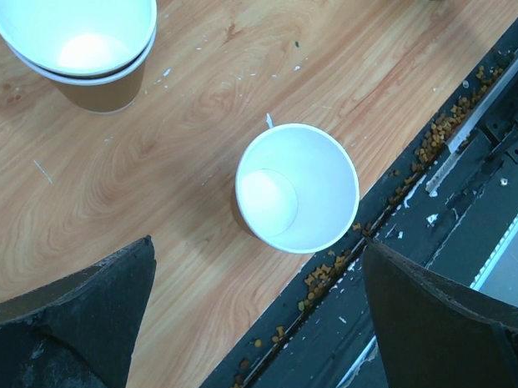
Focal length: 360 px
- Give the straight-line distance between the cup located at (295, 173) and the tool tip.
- 17.7cm
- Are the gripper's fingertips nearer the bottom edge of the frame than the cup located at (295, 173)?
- yes
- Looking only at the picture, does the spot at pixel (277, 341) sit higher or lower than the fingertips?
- lower
